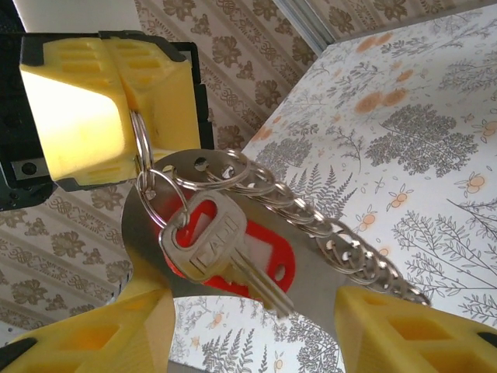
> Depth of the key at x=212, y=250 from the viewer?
3.3 inches
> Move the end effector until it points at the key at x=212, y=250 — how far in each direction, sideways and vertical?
Left: 0.5 inches, up: 0.8 inches
